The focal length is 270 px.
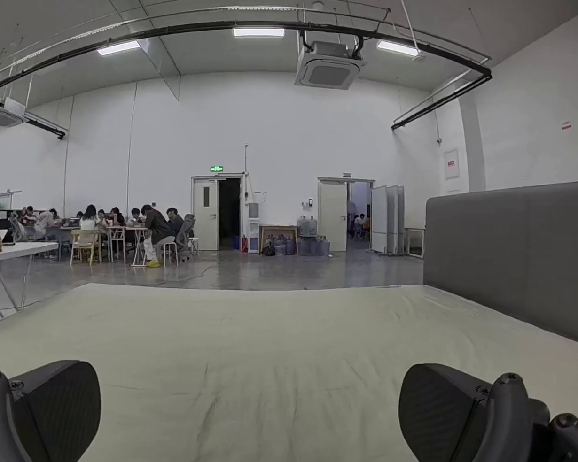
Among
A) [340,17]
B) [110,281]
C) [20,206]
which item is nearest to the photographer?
[110,281]

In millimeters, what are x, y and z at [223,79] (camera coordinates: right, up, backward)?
(-1827, 4558, -6970)

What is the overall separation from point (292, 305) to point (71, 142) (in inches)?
359.12

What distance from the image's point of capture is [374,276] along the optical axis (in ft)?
14.56

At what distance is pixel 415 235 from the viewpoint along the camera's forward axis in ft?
24.80

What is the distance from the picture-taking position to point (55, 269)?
3589 millimetres

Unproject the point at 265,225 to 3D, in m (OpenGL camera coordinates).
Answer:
(-0.638, 0.163, -7.337)

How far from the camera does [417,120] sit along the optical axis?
7.89 meters

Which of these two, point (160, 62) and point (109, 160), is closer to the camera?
point (160, 62)

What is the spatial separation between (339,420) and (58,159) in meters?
9.75

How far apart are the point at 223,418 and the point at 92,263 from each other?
5.54 meters

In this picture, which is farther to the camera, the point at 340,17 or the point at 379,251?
the point at 379,251

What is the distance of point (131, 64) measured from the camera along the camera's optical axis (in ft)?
18.33

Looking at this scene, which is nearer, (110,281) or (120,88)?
(110,281)

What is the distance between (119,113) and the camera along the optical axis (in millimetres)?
6515

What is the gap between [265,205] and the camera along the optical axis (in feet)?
24.07

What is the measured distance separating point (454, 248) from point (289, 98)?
7.31 meters

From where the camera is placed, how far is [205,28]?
3076mm

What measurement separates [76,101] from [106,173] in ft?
10.01

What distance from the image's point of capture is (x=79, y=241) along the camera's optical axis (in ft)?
13.42

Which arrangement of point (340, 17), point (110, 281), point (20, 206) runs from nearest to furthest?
point (110, 281) < point (340, 17) < point (20, 206)

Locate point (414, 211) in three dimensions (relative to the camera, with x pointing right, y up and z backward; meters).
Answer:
(3.984, 0.623, -7.943)

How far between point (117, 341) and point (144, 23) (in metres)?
6.33
